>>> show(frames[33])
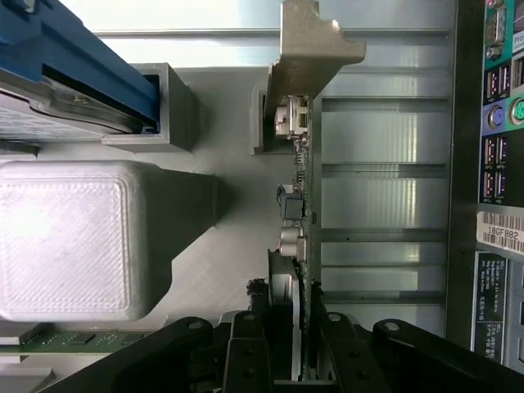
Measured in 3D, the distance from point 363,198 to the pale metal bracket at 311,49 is 14 cm.
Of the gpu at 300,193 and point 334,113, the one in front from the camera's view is the gpu at 300,193.
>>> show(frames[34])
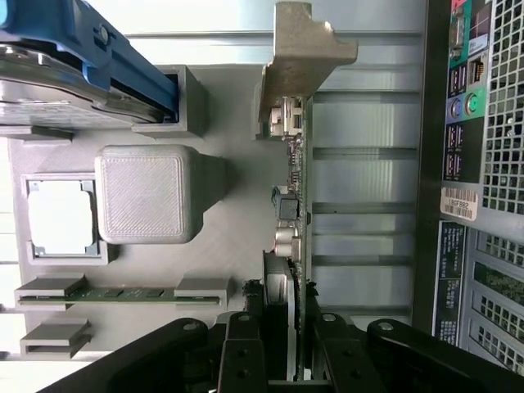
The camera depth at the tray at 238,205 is 23 cm.
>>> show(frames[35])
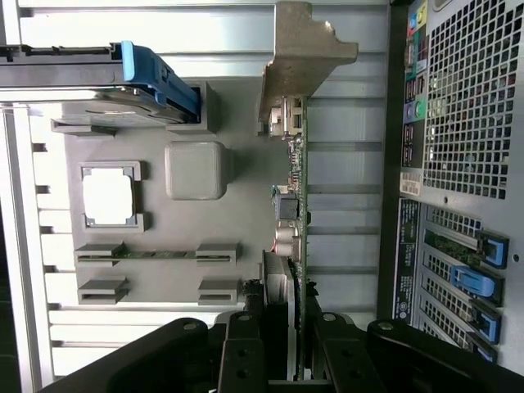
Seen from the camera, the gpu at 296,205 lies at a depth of 14 cm.
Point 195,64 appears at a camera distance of 29 cm.
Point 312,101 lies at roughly 29 cm from the camera.
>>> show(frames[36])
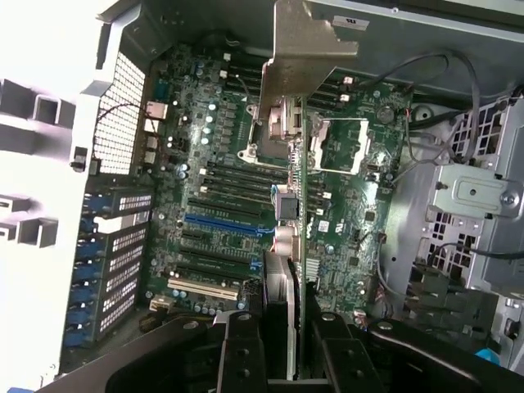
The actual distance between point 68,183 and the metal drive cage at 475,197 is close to 36 cm.
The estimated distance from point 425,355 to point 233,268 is 32 cm.
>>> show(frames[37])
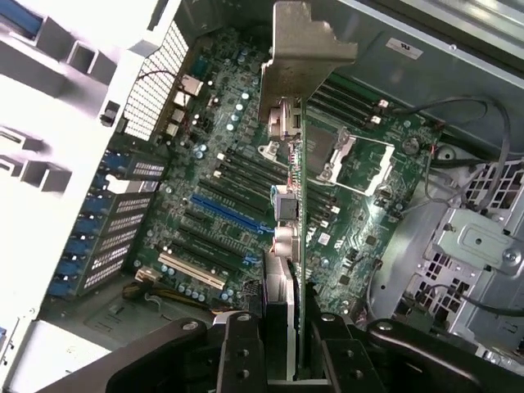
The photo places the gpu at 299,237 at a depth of 13 cm.
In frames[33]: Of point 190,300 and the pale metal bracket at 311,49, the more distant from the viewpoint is point 190,300.
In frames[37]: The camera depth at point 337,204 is 39 cm.
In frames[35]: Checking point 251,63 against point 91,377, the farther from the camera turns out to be point 251,63.
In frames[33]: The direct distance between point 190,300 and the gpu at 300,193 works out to 11 cm.
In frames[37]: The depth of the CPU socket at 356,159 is 39 cm.
